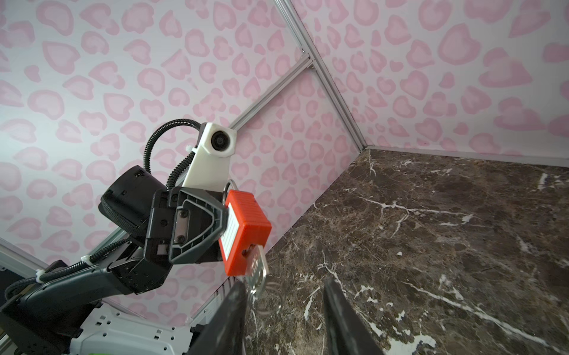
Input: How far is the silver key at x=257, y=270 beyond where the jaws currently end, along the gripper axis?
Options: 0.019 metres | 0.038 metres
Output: 0.019 metres
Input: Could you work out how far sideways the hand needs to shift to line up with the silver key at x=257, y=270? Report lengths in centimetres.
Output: 1.4 centimetres to the left
